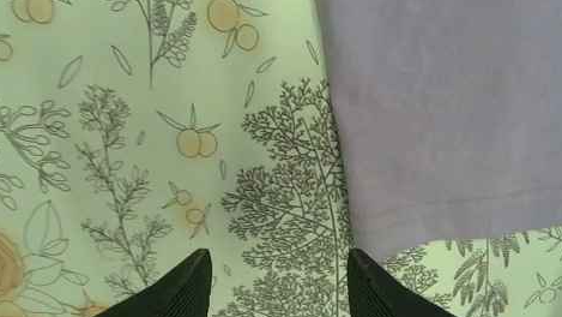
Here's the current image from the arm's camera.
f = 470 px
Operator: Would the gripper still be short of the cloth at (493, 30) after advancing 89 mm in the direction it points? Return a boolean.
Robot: false
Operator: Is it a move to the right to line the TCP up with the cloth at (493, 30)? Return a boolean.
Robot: true
